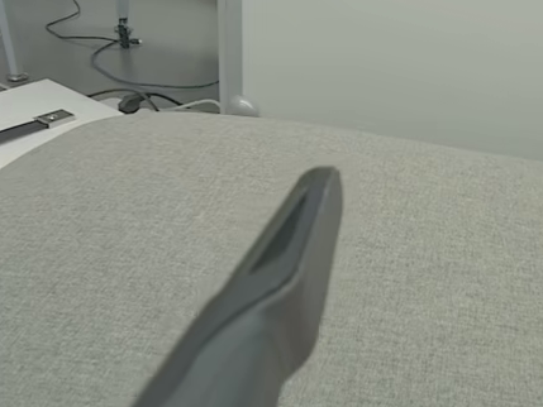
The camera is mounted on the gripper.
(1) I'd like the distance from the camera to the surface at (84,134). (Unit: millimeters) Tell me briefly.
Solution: Roughly 483 millimetres.
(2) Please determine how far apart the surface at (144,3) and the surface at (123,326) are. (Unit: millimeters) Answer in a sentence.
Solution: I'd say 1565 millimetres.
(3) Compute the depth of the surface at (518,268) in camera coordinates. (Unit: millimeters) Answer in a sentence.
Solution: I'd say 313 millimetres.
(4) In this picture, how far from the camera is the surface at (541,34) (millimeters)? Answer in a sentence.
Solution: The camera is 568 millimetres from the surface at (541,34).
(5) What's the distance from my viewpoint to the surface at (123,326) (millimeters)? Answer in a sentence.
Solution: The surface at (123,326) sits about 298 millimetres away.
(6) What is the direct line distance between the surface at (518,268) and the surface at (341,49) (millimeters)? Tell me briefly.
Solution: Looks like 410 millimetres.
